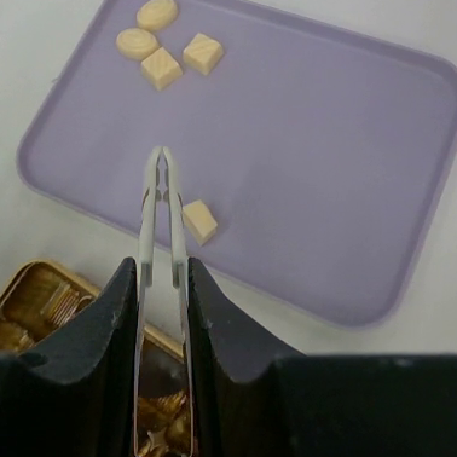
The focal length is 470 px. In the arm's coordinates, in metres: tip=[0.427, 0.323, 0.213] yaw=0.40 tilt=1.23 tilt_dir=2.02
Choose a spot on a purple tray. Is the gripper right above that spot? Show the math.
Purple tray: pixel (314, 140)
Where the gripper would land: (203, 331)
Offset right in the picture ≈ 0.090 m
Offset up in the picture ≈ 0.139 m
Picture right, in the arm's axes = (cos(yaw), sin(yaw)) = (cos(0.40), sin(0.40)) = (0.921, 0.389)
Picture up, in the arm's axes = (-sin(yaw), cos(yaw)) = (-0.389, 0.921)
Move = offset right · picture right + offset up · picture up = 0.090 · (0.921, 0.389) + 0.139 · (-0.389, 0.921) = (0.029, 0.163) m
New position = tip + move = (0.427, 0.323) + (0.029, 0.163) = (0.456, 0.486) m
Distance to move = √(0.029² + 0.163²) = 0.166 m
Lined up (within 0.02 m)? 0.166 ≥ 0.02, so no
